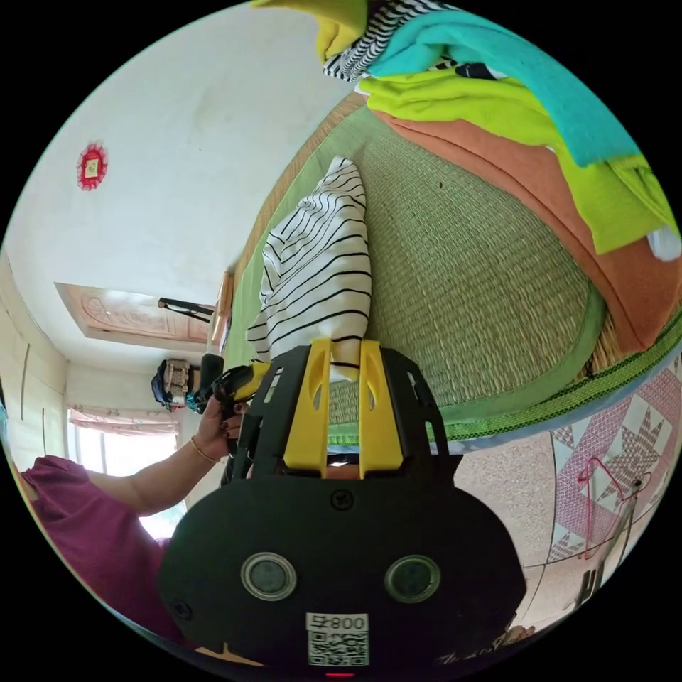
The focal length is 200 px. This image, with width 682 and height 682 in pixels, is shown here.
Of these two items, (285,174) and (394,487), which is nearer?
(394,487)

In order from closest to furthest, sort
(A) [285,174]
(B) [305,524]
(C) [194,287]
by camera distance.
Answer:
1. (B) [305,524]
2. (A) [285,174]
3. (C) [194,287]

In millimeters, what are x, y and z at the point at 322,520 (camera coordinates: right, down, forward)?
(-5, 44, 40)

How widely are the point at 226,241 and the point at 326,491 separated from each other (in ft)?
4.968

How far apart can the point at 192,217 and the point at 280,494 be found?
1.464m

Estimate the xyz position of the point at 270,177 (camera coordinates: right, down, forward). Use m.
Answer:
(-0.390, -0.901, 0.792)

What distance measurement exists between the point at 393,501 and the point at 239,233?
1464 millimetres

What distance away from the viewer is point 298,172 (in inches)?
22.54

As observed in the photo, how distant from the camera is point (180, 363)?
8.205 feet

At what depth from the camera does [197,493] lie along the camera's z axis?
8.090 feet

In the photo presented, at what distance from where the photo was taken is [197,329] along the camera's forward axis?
2.197 metres

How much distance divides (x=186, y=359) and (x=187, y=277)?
6.452 ft

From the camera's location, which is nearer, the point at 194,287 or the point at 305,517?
the point at 305,517

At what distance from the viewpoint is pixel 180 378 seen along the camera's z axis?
2423mm

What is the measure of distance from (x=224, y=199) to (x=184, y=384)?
275.8 cm

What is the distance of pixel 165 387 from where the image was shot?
2215mm

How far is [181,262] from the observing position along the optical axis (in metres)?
1.113

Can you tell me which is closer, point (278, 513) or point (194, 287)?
point (278, 513)

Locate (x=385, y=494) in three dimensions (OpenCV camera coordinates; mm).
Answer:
(11, 40, 46)

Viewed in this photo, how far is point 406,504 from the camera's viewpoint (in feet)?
0.140

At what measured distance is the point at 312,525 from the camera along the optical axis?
0.039 metres

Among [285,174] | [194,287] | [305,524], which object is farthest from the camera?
[194,287]

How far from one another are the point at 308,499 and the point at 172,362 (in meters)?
3.534
